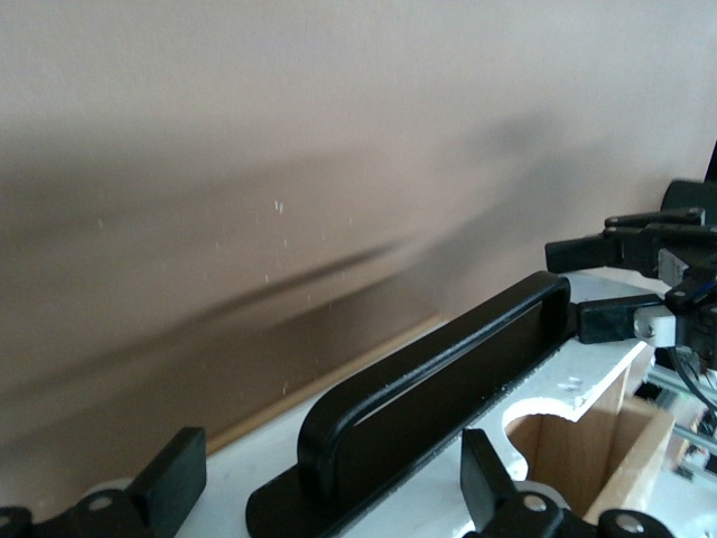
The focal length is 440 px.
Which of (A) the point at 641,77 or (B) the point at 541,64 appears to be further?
(A) the point at 641,77

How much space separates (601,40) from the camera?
51.5 centimetres

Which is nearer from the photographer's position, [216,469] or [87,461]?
[216,469]

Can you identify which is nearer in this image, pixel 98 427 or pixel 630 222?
pixel 98 427

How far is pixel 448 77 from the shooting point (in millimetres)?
352

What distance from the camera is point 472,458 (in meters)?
0.132

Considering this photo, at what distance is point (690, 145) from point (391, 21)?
979mm

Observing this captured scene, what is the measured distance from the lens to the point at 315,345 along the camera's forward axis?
342 mm

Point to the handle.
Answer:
[436, 380]

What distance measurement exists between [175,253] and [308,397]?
162 mm

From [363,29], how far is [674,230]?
0.829 feet

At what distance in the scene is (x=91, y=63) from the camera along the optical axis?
0.629 feet

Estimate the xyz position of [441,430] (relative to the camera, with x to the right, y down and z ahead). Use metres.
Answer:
(0.032, 0.062, 0.171)

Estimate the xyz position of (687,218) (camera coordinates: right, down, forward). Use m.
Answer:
(0.239, -0.041, 0.316)

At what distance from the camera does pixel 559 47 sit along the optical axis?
45.5 centimetres

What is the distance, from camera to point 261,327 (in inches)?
11.81

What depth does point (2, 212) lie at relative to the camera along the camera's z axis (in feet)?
0.609

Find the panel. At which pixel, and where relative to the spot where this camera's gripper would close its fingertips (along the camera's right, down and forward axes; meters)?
(257, 475), offset (-0.030, 0.015, 0.001)

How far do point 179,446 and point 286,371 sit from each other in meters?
0.196
